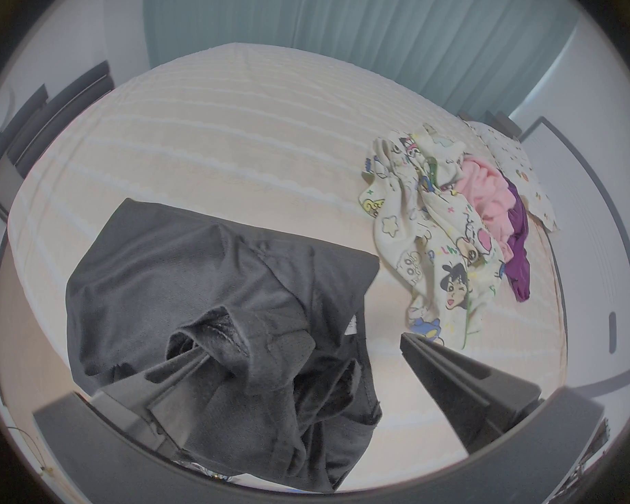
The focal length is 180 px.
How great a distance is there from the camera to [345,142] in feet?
0.91

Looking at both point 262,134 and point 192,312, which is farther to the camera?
point 262,134

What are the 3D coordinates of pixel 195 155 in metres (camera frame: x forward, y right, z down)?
(0.200, -0.166, -0.134)

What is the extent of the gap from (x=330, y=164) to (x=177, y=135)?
25.5 centimetres

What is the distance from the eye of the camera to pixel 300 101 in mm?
314

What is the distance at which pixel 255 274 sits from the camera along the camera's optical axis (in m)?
0.14

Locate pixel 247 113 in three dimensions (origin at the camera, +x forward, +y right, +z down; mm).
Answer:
(260, -123, -250)

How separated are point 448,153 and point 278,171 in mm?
245

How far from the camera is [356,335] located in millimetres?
158

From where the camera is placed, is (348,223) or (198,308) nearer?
(198,308)

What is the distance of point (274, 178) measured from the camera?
0.21 metres

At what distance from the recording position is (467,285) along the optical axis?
145 millimetres

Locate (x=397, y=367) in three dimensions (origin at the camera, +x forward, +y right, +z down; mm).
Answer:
(154, 85, 119)

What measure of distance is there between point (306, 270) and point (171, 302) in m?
0.12

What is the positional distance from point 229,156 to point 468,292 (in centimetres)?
32.9

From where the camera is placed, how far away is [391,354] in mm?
158

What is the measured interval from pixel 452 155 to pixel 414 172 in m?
0.08

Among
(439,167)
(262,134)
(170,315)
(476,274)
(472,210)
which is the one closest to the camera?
(170,315)

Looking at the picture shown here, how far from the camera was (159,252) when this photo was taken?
0.407ft

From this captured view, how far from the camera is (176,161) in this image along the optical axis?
0.19m

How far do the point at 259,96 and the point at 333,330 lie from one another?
17.61 inches

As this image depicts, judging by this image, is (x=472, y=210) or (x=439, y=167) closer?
(x=472, y=210)

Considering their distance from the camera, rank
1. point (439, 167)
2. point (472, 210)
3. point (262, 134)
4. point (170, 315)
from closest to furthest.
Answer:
point (170, 315) < point (472, 210) < point (439, 167) < point (262, 134)
